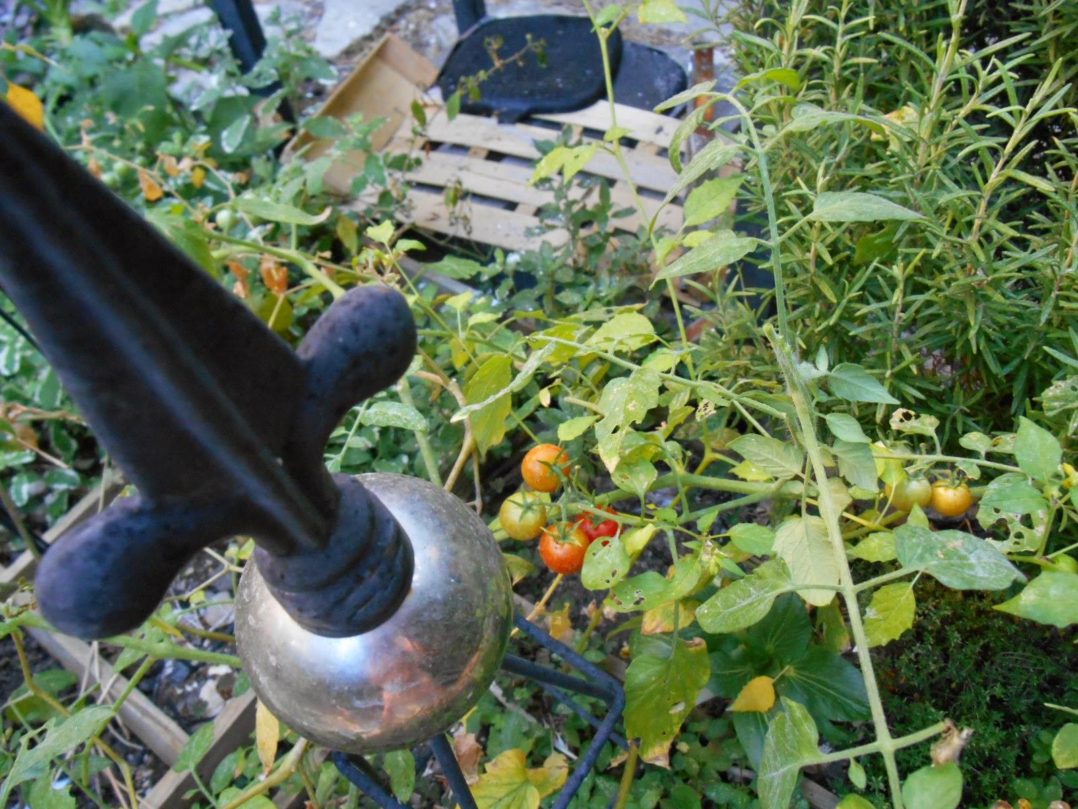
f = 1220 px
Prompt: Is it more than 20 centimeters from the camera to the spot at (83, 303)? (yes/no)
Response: yes

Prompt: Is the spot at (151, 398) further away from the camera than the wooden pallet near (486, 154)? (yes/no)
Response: no

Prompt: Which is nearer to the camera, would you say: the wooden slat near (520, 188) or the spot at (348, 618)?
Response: spot at (348, 618)

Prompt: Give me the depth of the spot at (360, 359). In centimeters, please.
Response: 53.3

